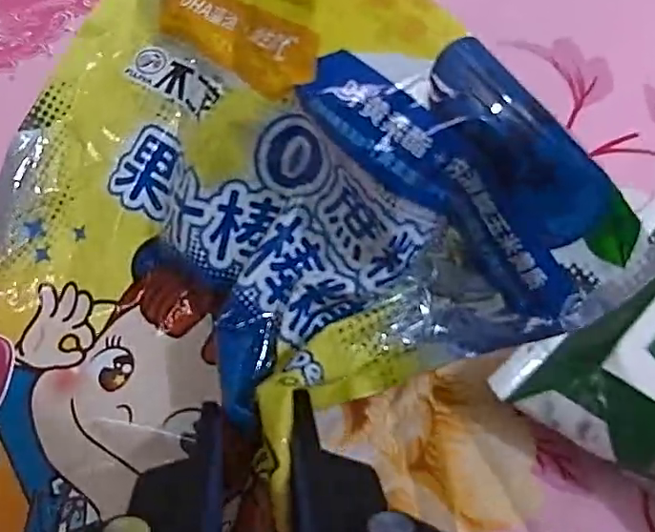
Report the depth difference of the spot at pixel 648,194 with respect to the spot at pixel 550,516. (Unit: centimeters) Answer: 5.9 cm
Figure out whether the spot at pixel 493,470 or the spot at pixel 499,156 is nearer the camera. Answer: the spot at pixel 499,156
How far off is the spot at pixel 37,416 from whoever took this picture, in centimeters? Answer: 12.4 cm
